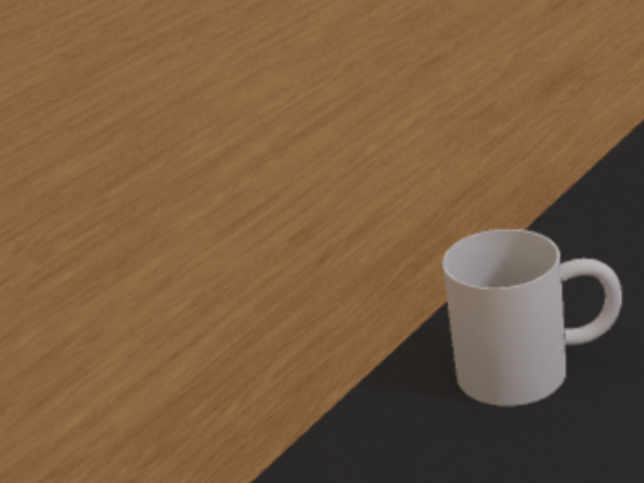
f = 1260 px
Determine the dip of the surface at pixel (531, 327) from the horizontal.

Approximately 89 degrees.

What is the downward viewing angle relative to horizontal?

Approximately 29 degrees.

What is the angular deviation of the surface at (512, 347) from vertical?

Approximately 1 degree.

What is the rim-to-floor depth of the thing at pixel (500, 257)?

Approximately 0.080 m.

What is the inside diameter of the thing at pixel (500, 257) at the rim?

Approximately 0.067 m.

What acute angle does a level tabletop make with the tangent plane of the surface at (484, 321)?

Approximately 89 degrees.

